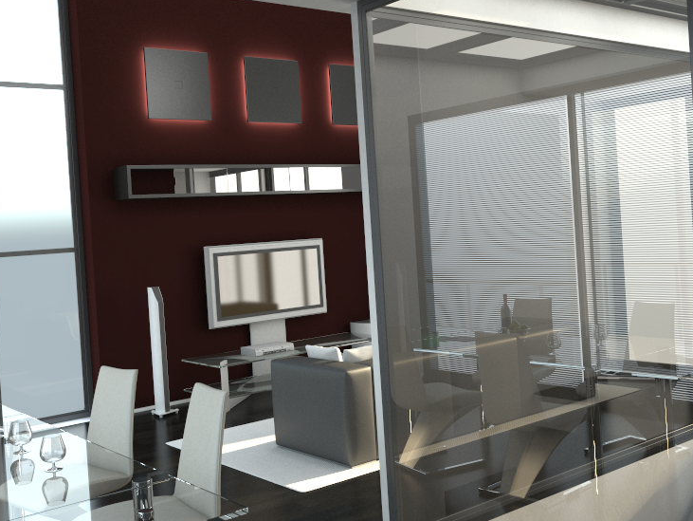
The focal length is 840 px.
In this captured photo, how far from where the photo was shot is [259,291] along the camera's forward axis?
8.54m

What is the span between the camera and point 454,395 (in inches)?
148

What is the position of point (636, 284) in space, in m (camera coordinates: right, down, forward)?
(1.03, 0.08, 3.00)

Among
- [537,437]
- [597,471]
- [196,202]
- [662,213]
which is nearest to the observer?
[662,213]

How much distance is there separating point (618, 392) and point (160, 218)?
5.78m

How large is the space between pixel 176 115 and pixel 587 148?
225 inches

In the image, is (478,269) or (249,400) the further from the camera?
(249,400)

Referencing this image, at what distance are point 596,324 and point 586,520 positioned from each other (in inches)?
30.1

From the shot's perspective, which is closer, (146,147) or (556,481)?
(556,481)

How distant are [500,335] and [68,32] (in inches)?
230

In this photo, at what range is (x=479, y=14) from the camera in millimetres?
3466

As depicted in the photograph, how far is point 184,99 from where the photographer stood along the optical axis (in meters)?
8.18

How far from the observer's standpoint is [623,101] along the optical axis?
2976 millimetres

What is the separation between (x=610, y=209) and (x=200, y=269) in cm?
583

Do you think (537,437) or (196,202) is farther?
(196,202)

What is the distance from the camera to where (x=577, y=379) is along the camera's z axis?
3.23 meters

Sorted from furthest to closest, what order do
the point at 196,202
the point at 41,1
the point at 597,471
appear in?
the point at 196,202, the point at 41,1, the point at 597,471

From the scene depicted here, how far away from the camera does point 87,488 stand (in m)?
3.03

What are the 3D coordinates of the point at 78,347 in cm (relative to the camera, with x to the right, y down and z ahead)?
(-248, 80, 780)

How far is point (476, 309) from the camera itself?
361cm

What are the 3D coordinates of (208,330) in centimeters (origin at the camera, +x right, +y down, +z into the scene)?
(-138, 70, 840)

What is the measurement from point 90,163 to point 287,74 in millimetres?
2408

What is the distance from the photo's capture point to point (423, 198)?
3.81 metres
